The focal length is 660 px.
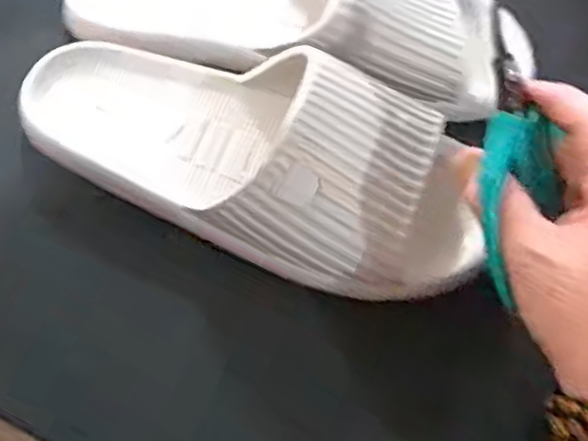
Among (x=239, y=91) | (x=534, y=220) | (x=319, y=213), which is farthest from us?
(x=239, y=91)

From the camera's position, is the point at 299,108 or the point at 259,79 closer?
the point at 299,108

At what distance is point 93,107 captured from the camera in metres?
0.359

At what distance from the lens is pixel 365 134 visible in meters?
0.343

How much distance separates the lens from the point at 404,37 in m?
0.365

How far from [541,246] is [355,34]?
135 millimetres

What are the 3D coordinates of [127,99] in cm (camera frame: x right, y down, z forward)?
(-9.6, -6.9, 36.8)

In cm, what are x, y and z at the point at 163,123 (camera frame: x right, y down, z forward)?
(-7.5, -5.5, 36.9)

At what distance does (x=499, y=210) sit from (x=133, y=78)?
20.2 cm

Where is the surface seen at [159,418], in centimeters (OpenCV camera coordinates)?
(-7.1, 10.0, 34.8)

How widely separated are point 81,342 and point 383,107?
199 millimetres

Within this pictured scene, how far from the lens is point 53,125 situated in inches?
13.61

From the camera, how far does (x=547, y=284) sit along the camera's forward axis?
0.295m

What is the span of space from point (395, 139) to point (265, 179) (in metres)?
0.072

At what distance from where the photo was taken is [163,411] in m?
0.348

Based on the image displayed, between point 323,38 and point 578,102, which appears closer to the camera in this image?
point 578,102

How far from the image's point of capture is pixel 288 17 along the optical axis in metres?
0.421

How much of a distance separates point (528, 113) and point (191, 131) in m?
0.166

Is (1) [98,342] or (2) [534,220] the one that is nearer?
(2) [534,220]

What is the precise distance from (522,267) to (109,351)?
0.647 feet

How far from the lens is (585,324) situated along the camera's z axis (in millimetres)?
288

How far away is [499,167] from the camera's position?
30.5 cm

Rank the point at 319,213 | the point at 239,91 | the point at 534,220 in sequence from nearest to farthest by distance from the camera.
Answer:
the point at 534,220, the point at 319,213, the point at 239,91
